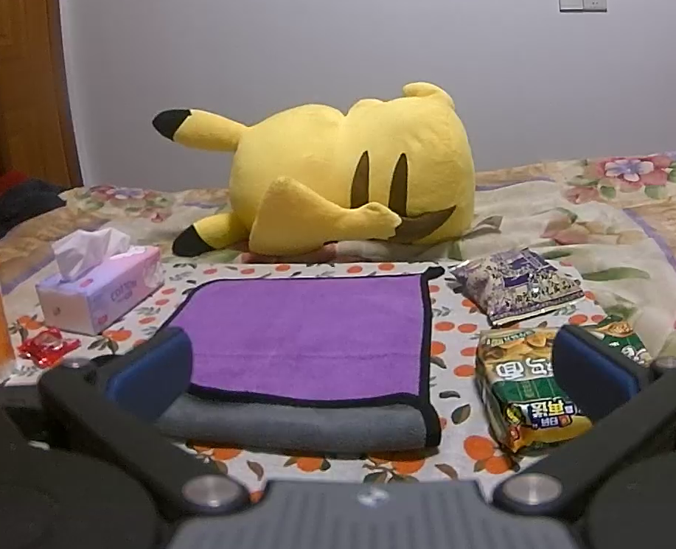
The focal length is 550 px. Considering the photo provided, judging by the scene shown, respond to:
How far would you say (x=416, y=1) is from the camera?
1604 mm

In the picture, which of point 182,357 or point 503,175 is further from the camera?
point 503,175

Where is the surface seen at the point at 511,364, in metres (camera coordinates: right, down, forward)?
(0.130, 0.070, 0.396)

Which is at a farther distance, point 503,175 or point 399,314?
point 503,175

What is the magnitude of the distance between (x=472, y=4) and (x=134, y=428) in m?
1.80

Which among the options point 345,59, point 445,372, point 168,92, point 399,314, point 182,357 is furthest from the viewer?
point 168,92

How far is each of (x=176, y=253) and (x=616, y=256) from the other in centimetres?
67.6

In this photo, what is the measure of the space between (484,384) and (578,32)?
1.57m

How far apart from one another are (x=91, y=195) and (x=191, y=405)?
0.88 meters

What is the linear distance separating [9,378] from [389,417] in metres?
0.40

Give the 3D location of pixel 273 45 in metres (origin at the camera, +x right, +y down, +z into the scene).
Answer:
(-0.229, -0.778, 1.747)

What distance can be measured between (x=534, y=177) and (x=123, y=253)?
766mm

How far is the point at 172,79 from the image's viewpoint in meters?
1.86

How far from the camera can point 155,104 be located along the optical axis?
6.272 feet

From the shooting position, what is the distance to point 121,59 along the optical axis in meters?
1.87

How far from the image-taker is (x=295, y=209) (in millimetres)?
725

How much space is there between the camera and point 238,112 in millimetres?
1863

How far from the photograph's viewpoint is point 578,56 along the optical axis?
1.57 m

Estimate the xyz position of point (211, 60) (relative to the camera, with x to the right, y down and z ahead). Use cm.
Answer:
(-46.3, -75.0, 180.8)

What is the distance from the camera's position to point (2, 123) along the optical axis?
3.291 ft

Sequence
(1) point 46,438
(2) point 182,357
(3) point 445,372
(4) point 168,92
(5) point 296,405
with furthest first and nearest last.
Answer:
(4) point 168,92
(3) point 445,372
(5) point 296,405
(2) point 182,357
(1) point 46,438

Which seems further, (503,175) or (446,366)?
(503,175)

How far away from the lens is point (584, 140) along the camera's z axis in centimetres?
167.1
